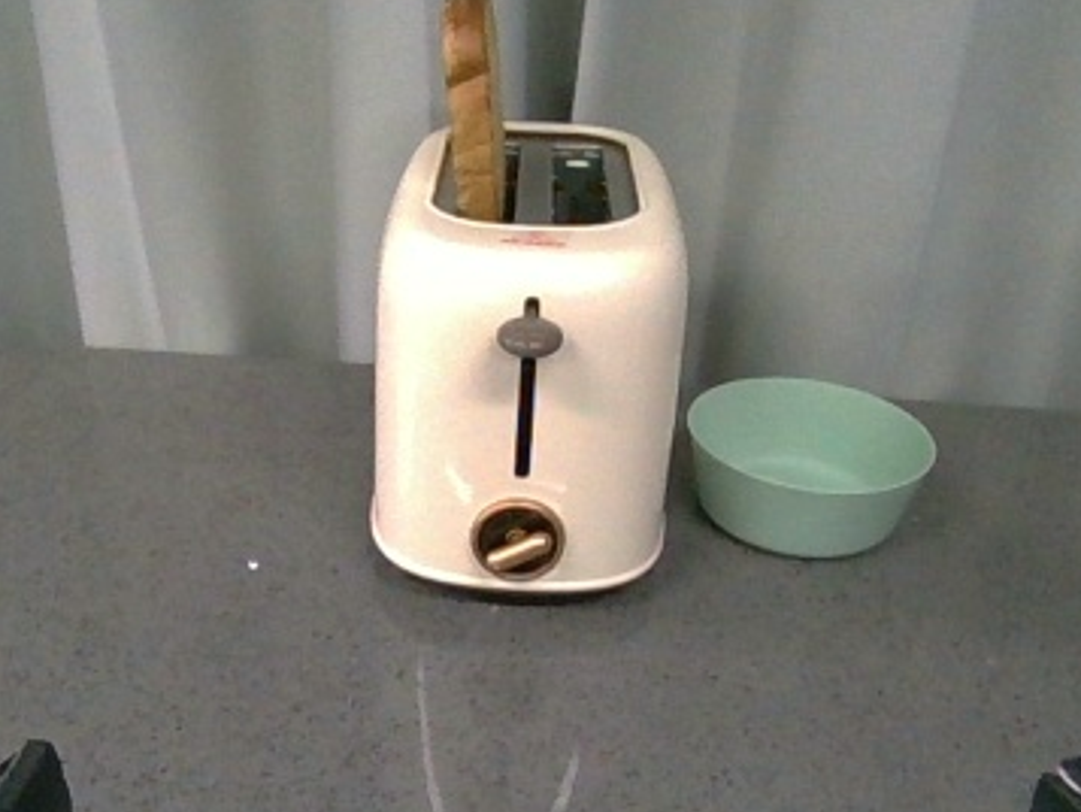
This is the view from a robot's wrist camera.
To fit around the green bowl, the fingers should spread 113 millimetres.
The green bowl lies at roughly 552 millimetres from the camera.
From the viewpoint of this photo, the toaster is 450 millimetres away.
